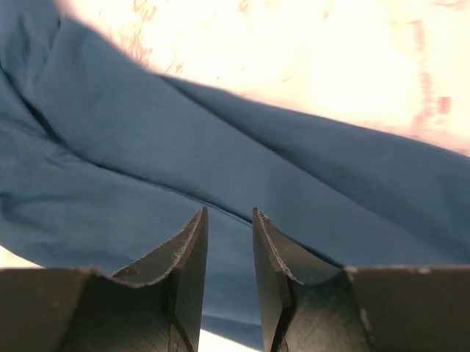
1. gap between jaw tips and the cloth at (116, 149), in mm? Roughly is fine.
174 millimeters
